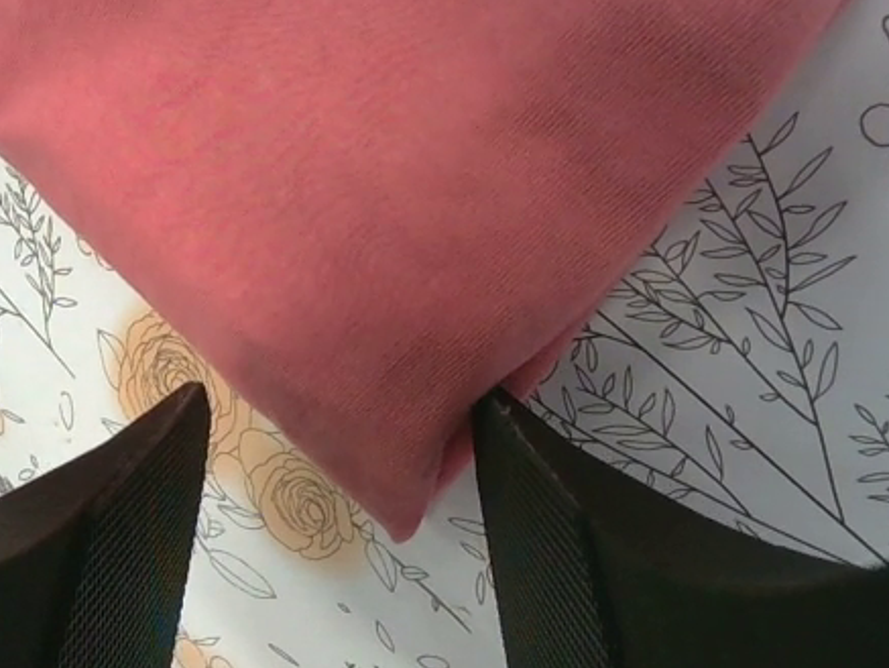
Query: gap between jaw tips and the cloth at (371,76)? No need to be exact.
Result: ~2 inches.
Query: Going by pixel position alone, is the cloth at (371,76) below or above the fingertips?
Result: Above.
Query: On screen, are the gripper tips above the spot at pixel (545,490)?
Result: Yes.
